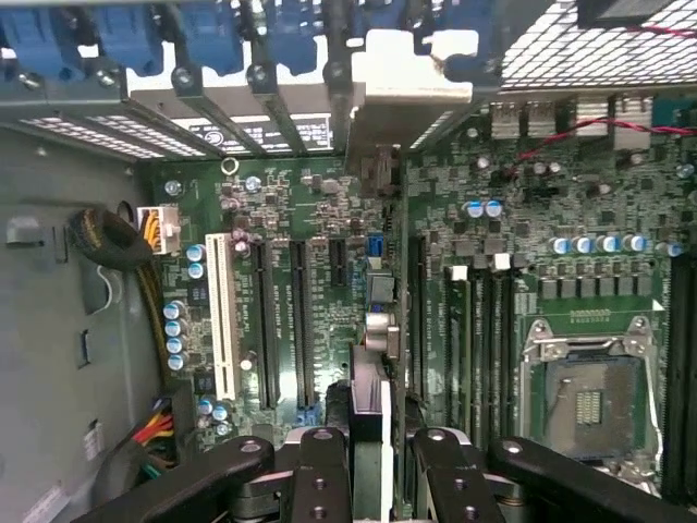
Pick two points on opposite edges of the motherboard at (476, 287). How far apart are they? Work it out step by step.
Real size ~ 27.6 cm
Edges: (161, 263), (670, 303)
Size in the image = sqrt((670 - 161)**2 + (303 - 263)**2) = 511 px
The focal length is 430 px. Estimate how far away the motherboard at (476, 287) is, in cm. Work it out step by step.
Depth = focal length * real size / size in the image = 430 * 27.6 / 511 = 23.2 cm
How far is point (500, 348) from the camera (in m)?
0.232
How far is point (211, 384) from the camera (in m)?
0.229
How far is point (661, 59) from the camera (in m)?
0.154
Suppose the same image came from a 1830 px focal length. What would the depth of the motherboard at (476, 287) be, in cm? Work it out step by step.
Depth = focal length * real size / size in the image = 1830 * 27.6 / 511 = 98.8 cm
